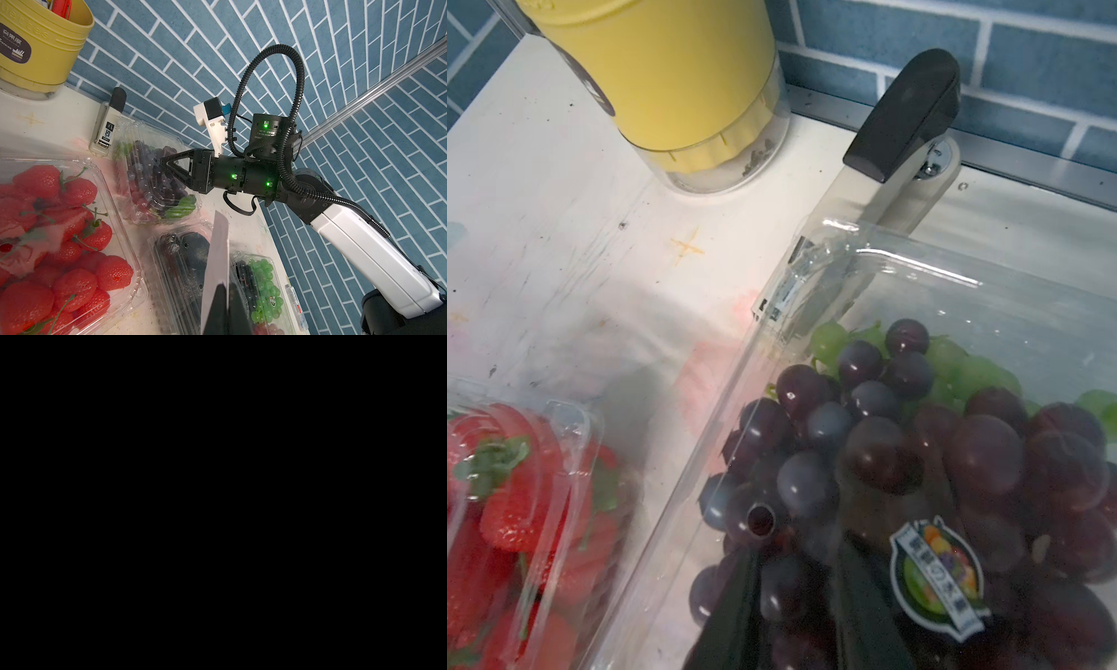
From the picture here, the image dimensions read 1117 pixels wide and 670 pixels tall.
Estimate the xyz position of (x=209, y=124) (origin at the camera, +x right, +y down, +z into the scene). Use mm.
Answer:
(-21, -60, 290)

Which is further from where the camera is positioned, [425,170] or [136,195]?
[425,170]

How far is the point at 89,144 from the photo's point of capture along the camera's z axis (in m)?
0.360

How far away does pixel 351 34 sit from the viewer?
0.518 metres

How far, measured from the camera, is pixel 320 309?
63.9 cm

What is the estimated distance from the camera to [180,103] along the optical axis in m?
0.542

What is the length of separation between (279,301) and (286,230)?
0.405 metres

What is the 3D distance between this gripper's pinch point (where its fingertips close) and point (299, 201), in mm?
187

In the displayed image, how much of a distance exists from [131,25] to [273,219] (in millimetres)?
779

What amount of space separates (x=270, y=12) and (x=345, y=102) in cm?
49.7

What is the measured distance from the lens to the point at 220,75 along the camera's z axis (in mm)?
512

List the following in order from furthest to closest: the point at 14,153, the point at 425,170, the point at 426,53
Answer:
1. the point at 426,53
2. the point at 425,170
3. the point at 14,153

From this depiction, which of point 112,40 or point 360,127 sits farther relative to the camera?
point 360,127

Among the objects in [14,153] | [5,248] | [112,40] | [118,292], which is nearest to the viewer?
[5,248]

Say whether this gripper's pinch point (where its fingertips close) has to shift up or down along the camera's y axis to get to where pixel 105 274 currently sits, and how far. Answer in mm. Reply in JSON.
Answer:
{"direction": "down", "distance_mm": 61}

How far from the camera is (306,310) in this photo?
666mm

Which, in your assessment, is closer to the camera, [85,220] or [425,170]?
[85,220]

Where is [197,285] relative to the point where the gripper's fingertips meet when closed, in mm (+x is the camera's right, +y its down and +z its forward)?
(-41, 114, 187)

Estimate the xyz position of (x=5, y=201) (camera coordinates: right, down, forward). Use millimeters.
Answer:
(-212, 31, 185)

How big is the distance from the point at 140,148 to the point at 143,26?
0.725 ft

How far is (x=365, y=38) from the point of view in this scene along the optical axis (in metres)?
0.537

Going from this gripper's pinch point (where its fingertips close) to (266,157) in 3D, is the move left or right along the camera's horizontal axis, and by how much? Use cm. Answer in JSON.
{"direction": "right", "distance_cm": 5.7}

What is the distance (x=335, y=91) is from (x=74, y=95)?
0.751 m

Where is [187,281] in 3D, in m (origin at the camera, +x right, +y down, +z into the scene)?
(-0.053, 0.159, 0.270)

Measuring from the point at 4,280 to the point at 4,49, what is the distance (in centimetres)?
26.6

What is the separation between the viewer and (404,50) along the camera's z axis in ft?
2.020

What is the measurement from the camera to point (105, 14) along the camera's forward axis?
346 mm
